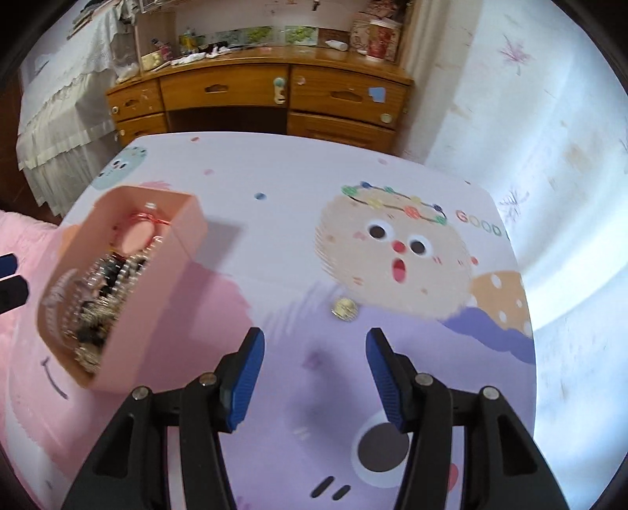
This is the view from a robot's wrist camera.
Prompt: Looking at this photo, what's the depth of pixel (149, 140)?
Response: around 31.5 cm

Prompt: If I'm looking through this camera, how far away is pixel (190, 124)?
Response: around 69.0 cm

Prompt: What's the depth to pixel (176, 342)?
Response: around 15.9 cm

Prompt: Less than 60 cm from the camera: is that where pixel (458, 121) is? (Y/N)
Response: Y

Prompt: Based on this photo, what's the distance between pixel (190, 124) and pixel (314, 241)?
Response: around 84.3 cm

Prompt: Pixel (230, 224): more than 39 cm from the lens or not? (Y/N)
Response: N

